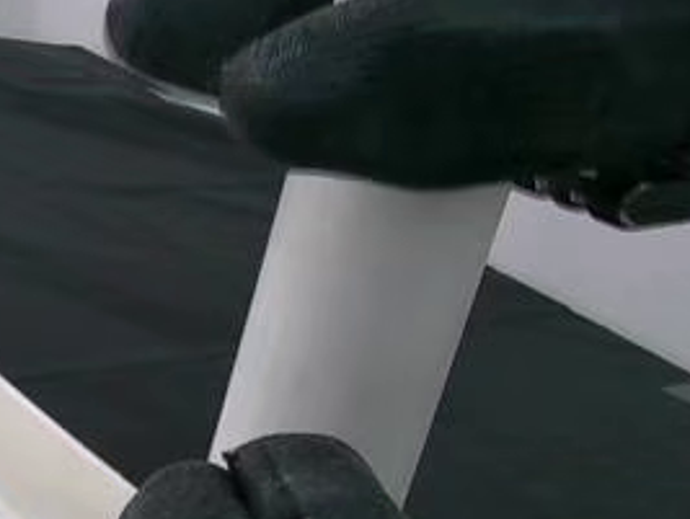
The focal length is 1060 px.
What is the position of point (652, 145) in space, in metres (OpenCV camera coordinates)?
(0.042, -0.015, 0.157)

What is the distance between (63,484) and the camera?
0.782 ft

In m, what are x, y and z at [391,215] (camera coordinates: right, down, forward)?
(0.007, -0.007, 0.169)

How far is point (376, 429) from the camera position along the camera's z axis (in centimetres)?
18.2

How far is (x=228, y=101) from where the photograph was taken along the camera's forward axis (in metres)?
0.14

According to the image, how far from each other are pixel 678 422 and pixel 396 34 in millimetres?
420

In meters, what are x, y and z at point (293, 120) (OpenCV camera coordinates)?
(-0.006, -0.017, 0.133)

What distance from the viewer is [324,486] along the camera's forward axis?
0.253ft

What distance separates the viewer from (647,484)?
43.5 cm

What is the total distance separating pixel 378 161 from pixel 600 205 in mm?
48

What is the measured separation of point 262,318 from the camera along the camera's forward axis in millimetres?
185

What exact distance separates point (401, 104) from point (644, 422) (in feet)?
1.30

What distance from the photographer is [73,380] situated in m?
0.36

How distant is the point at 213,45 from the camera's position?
0.567 feet

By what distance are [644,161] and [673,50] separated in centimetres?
1.8

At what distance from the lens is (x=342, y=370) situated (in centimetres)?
17.7

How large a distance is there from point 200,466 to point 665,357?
21.49 inches
